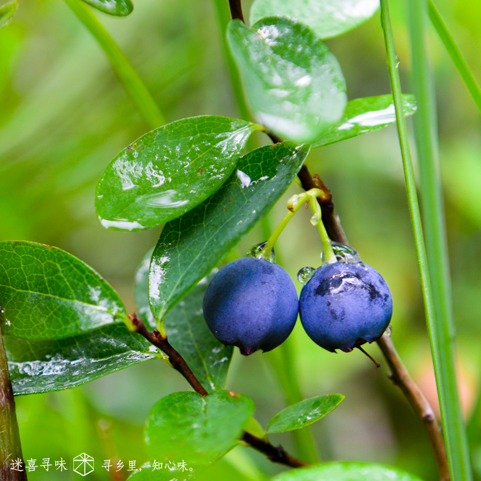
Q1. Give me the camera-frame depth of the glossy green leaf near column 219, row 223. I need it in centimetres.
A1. Approximately 6.6 centimetres

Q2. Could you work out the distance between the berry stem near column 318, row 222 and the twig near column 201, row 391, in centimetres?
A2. Approximately 2.2 centimetres

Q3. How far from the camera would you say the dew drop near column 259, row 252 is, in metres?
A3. Approximately 0.076 metres

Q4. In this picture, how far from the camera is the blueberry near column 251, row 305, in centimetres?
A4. Approximately 6.9 centimetres

